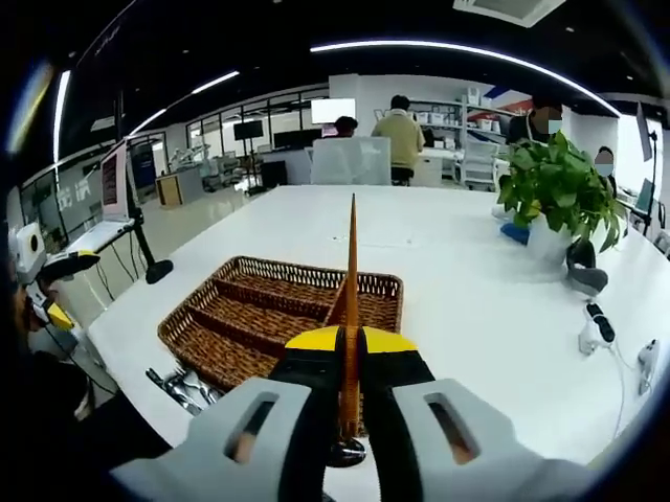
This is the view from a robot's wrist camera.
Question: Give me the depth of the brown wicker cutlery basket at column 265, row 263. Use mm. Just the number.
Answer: 422

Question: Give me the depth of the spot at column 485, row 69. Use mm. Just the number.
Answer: 2924

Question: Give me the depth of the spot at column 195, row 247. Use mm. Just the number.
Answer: 578

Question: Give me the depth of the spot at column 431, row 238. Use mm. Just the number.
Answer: 578

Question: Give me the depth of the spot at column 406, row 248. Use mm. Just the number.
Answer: 542

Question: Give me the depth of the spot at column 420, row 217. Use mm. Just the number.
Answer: 717

